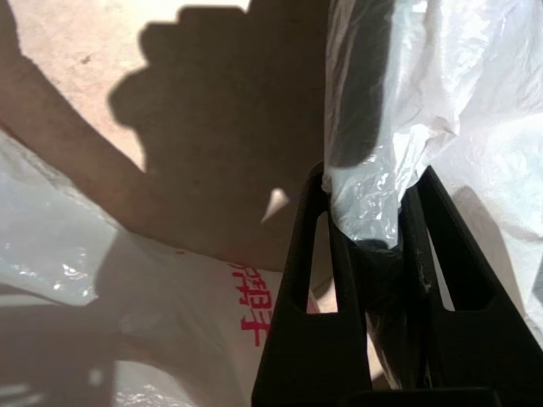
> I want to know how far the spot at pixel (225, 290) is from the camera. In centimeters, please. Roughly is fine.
34 centimeters
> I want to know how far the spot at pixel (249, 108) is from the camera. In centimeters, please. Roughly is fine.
36 centimeters
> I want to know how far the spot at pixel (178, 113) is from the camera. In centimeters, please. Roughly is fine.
36 centimeters
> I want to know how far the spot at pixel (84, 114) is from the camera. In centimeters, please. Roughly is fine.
36 centimeters
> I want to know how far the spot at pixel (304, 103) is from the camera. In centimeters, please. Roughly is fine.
35 centimeters
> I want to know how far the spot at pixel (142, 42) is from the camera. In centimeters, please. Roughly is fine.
34 centimeters
